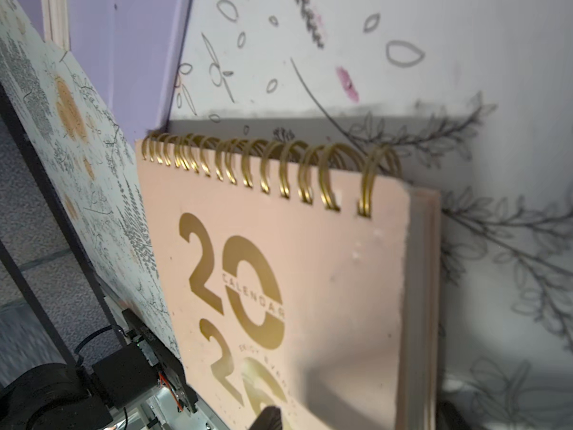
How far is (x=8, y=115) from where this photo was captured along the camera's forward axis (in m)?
0.611

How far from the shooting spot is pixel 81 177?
38.3 cm

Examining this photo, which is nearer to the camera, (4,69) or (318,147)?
(318,147)

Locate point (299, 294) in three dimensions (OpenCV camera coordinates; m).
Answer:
(0.004, 0.021, 0.091)

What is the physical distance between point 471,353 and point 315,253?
0.046m

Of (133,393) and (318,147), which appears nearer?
(318,147)

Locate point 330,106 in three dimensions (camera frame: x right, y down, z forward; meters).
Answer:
(0.012, -0.025, 0.081)

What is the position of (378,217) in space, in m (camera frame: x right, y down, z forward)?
(0.019, 0.001, 0.063)

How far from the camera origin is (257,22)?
0.300ft

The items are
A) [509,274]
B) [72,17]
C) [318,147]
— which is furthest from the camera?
[72,17]

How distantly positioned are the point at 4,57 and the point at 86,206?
0.166 metres

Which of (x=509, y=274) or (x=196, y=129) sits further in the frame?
(x=196, y=129)

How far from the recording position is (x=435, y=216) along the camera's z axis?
6.3 centimetres

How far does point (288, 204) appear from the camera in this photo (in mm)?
85

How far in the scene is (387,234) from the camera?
0.205ft

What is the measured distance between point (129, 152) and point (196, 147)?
12.1 cm

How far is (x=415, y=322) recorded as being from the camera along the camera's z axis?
0.222 feet

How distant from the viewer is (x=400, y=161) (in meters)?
0.069

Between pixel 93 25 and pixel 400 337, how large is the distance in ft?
0.616

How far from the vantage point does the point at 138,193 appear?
24.4 centimetres

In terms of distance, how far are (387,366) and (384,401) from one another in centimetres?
1.0

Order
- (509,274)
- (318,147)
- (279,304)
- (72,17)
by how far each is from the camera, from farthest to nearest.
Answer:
1. (72,17)
2. (279,304)
3. (318,147)
4. (509,274)

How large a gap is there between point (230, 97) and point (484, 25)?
8.1 centimetres
